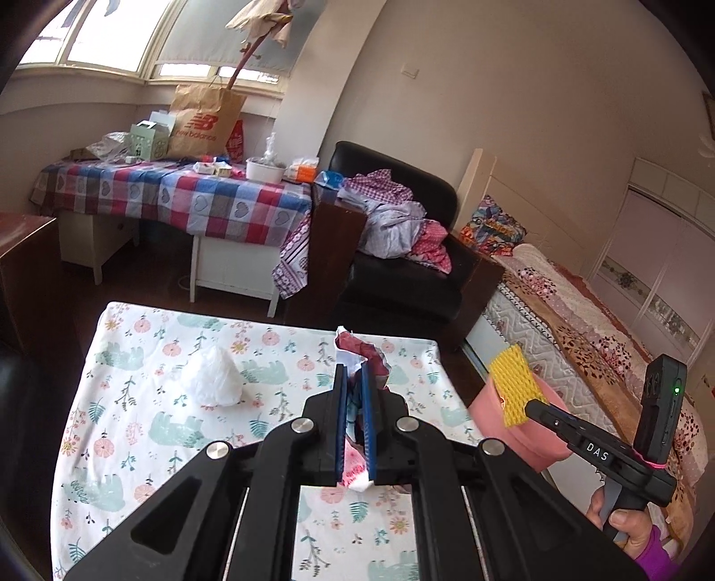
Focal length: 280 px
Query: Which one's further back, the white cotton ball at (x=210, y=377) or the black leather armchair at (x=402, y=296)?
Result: the black leather armchair
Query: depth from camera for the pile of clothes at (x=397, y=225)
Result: 45.0 in
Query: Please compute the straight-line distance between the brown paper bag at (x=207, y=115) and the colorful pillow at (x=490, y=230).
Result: 66.4 in
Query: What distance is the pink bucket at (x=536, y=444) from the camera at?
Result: 11.4 in
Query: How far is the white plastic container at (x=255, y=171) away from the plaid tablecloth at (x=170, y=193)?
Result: 14.1 in
